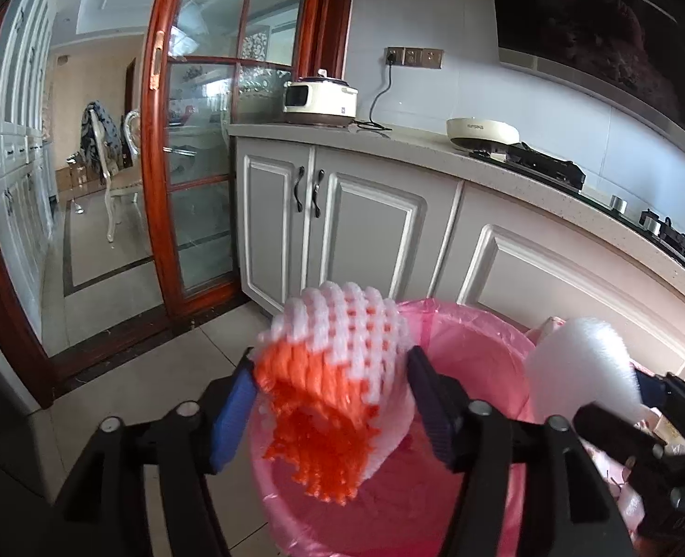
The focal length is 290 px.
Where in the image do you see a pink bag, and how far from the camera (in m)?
[475, 348], 0.248 m

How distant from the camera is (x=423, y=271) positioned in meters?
0.606

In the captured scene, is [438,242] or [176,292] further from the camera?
[176,292]

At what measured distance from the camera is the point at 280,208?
830mm

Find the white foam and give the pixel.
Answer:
(582, 366)

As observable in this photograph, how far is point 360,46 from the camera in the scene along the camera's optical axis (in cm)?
98.8

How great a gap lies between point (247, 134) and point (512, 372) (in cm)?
90.8

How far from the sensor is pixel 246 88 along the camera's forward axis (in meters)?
0.949

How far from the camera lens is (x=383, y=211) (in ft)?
2.023

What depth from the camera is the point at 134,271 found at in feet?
4.546

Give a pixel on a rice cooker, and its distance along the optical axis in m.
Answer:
(320, 101), 0.847 m

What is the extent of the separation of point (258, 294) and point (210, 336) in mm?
278

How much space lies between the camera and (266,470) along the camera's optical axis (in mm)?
120

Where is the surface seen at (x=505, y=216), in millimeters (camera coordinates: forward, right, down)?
(448, 295, -112)

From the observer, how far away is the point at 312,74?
3.592 feet

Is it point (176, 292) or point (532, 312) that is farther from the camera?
point (176, 292)

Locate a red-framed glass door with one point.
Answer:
[197,162]

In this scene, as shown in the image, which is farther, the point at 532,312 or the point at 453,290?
the point at 453,290

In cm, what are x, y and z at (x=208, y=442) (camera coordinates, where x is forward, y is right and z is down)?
(6.3, -3.7, 4.5)

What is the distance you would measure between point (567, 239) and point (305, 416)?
0.505 metres

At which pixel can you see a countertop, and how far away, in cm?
(429,148), 47.6 cm

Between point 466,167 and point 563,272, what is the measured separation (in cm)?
26.1

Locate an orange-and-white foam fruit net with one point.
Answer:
(336, 362)
